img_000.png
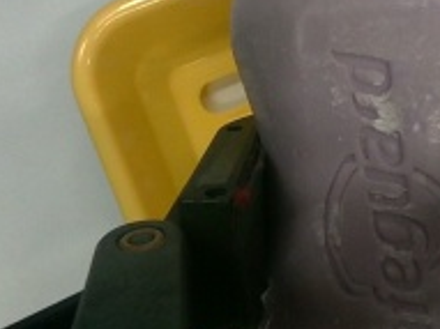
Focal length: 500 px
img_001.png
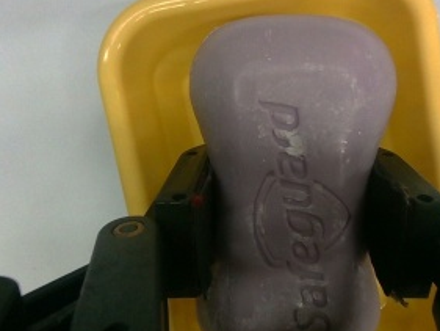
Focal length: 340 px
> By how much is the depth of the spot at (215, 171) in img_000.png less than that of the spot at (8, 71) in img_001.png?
5.4 cm
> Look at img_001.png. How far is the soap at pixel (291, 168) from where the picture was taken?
6.6 cm
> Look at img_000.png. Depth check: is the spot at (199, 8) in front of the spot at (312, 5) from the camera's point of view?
no
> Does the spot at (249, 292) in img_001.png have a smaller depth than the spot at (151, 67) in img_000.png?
yes
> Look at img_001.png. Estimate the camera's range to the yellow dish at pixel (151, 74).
10.6 cm
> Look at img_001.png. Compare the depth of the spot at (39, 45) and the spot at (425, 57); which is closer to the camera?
the spot at (425, 57)
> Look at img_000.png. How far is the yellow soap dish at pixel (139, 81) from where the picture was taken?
15.2 cm
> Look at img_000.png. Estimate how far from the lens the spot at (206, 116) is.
15.7 cm
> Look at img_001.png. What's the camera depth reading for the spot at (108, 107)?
9.2 cm
